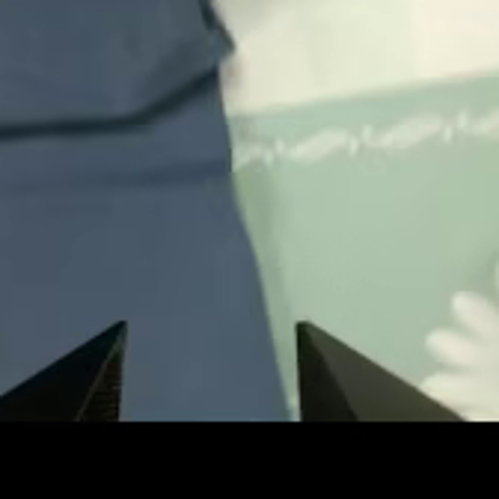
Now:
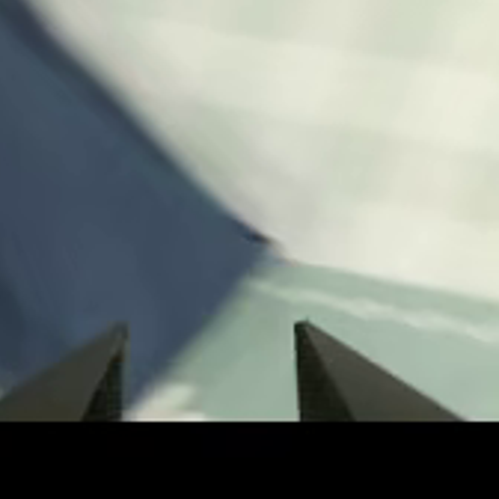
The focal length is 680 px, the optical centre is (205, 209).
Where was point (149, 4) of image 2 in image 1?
out of view
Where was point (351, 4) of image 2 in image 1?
out of view
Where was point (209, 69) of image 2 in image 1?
out of view
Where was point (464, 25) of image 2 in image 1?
out of view
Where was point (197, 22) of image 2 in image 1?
out of view
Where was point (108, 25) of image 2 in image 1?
out of view
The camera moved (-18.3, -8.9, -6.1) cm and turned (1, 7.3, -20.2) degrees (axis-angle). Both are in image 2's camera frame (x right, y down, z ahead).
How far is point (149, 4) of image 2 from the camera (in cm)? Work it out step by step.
In image 1: out of view, so can't triangulate
Depth ≈ 40.3 cm
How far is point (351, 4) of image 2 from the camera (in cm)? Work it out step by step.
In image 1: out of view, so can't triangulate
Depth ≈ 36.9 cm
